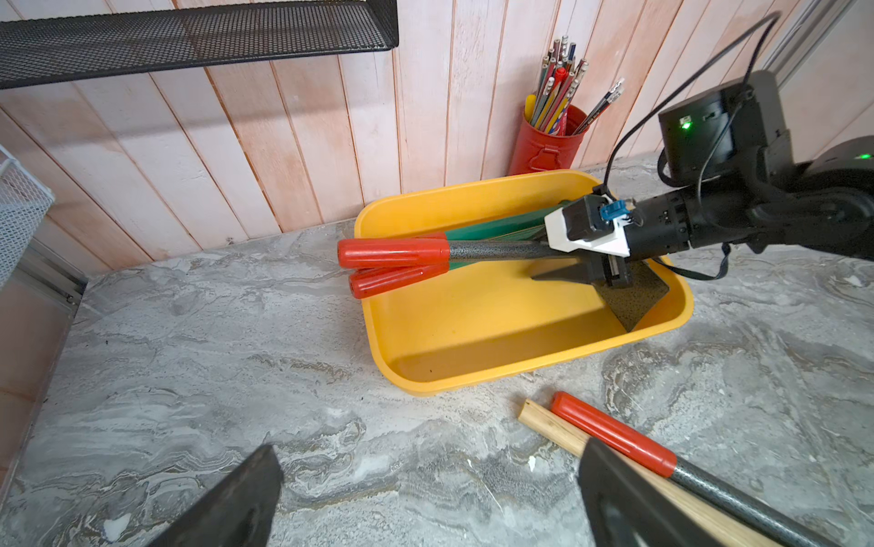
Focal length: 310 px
(1) If you had to point to where the speckled grey shaft at pixel (708, 487) isn't, would you point right or left of centre?
A: left
B: right
Solution: A
(2) Would you need to add to the speckled grey shaft at pixel (708, 487)'s x-coordinate to reach the centre's x?
A: yes
B: no
Solution: B
